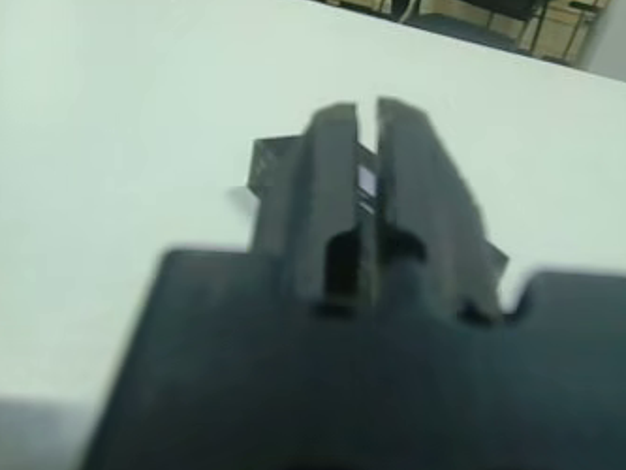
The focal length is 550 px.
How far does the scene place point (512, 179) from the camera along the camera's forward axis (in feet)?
1.102

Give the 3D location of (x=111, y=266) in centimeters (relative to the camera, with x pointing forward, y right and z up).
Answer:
(20.7, -7.1, -1.0)

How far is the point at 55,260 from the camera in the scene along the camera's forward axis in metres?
0.204

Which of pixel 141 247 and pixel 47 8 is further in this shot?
pixel 47 8

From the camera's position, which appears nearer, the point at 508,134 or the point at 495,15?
the point at 508,134

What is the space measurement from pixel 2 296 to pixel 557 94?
49.9 centimetres

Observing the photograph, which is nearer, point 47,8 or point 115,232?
point 115,232

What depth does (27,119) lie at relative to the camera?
27.8 centimetres

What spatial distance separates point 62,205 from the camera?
229mm

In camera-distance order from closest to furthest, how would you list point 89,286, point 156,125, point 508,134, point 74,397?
point 74,397 → point 89,286 → point 156,125 → point 508,134

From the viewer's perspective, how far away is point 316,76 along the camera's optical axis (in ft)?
1.376

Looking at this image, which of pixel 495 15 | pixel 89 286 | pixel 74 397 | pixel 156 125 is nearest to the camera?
pixel 74 397

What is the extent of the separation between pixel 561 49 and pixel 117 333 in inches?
122.28

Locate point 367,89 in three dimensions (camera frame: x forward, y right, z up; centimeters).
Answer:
(42.1, 4.2, 11.4)

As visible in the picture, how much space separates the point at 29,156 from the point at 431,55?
40.7 cm

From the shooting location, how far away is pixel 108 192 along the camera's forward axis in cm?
24.2

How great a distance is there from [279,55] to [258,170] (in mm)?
220

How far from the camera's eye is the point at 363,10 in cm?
271.0

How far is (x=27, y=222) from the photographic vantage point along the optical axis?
8.53 inches

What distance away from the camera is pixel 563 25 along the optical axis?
2.696 meters

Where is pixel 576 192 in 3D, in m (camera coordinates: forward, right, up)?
(0.341, 0.168, 0.026)

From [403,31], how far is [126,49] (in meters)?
0.333

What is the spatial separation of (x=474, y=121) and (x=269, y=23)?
9.02 inches
